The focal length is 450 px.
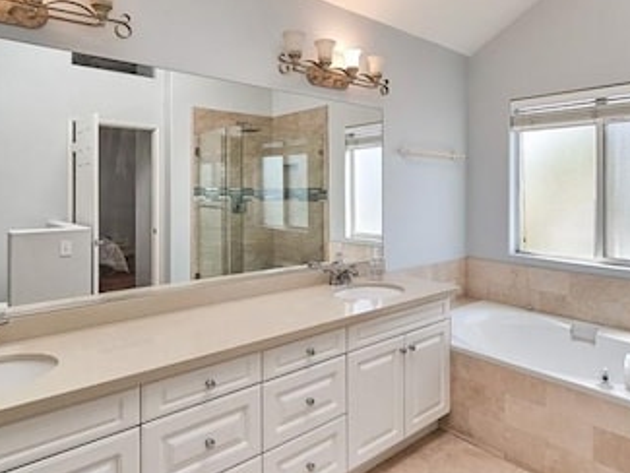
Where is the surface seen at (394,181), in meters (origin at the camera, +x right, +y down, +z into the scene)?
(0.54, -0.38, 2.91)

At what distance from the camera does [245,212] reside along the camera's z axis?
7.64ft

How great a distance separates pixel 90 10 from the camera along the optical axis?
5.60 feet

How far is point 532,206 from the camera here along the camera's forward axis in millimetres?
3178

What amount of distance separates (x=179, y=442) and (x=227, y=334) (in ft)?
1.22

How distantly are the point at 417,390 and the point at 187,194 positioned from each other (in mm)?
1523

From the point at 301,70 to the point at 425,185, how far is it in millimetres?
1254

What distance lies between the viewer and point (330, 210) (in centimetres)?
269

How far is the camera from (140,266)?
199cm

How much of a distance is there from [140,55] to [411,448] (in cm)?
238

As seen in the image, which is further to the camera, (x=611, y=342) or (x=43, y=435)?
(x=611, y=342)

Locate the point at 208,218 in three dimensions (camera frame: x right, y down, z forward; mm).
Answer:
(-494, -106, 2187)

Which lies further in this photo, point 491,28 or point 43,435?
point 491,28

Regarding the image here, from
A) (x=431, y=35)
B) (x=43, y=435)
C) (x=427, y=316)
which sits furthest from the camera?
(x=431, y=35)

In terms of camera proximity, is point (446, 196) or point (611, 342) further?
point (446, 196)

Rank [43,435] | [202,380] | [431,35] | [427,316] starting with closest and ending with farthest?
[43,435]
[202,380]
[427,316]
[431,35]

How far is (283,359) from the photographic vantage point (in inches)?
71.1

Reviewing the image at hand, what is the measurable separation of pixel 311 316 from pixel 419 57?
1993 millimetres

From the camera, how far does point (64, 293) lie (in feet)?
5.92

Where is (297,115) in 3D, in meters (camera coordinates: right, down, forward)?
(-0.08, -0.68, 2.42)

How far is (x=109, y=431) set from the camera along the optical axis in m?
1.41

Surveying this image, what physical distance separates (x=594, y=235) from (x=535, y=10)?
1.58m

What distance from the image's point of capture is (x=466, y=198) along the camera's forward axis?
3430 millimetres
